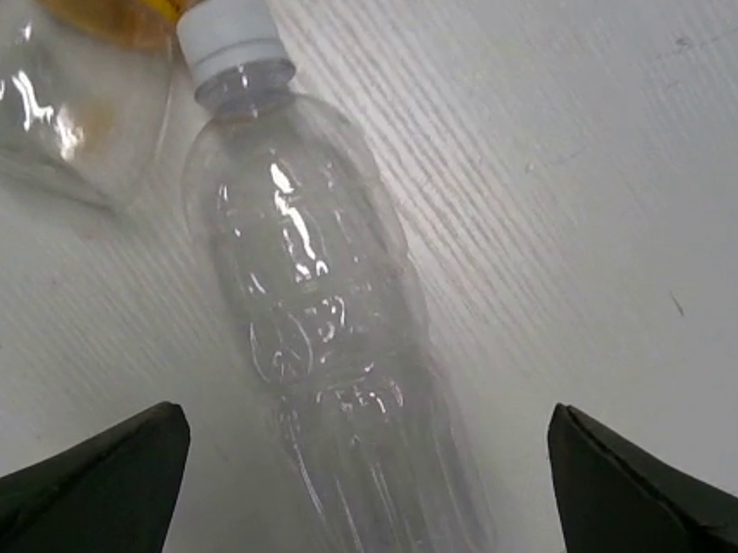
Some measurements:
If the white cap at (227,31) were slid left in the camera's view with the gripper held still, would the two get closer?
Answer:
no
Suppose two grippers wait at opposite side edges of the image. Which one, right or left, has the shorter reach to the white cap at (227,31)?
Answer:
left
